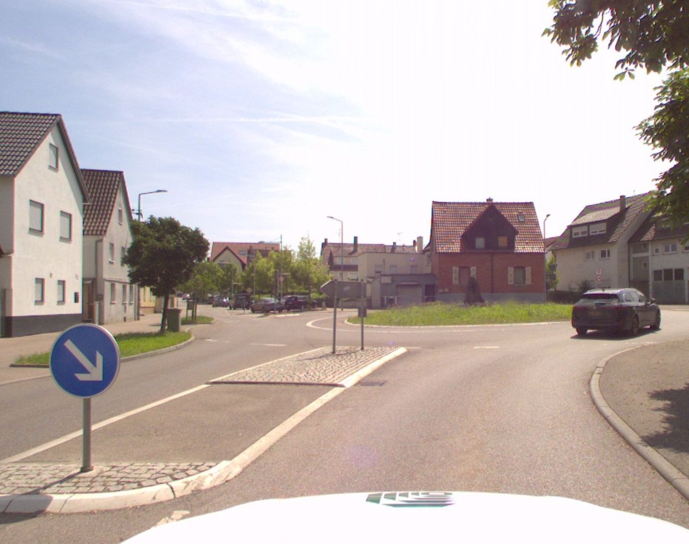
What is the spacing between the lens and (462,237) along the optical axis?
46256mm

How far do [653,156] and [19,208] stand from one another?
21.7 meters

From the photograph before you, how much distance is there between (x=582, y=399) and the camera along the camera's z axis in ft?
21.9

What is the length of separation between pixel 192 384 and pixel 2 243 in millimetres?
15310

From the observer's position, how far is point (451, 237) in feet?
152

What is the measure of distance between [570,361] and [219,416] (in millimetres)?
6980

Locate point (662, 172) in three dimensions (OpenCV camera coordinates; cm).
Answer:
(446, -137, 696)

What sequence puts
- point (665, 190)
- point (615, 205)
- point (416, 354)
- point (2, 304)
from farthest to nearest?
point (615, 205) → point (2, 304) → point (416, 354) → point (665, 190)

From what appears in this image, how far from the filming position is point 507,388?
7.59m

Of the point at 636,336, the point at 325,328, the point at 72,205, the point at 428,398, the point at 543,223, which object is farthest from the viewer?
the point at 543,223

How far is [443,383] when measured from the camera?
8349mm

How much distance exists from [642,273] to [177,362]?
164 feet

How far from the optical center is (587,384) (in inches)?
298

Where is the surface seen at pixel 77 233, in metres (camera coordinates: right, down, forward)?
(-12.08, -1.70, 26.17)

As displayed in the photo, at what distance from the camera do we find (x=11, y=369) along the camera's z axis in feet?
38.7

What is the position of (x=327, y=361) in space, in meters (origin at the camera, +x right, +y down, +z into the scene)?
(-0.27, 1.82, 10.85)

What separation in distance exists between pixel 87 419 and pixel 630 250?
54.4m

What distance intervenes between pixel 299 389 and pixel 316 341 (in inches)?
345

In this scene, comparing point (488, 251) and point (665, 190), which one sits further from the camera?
point (488, 251)

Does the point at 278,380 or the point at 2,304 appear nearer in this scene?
the point at 278,380

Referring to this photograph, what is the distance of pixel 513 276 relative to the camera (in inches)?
1756

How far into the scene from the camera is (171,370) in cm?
1129

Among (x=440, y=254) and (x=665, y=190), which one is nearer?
(x=665, y=190)
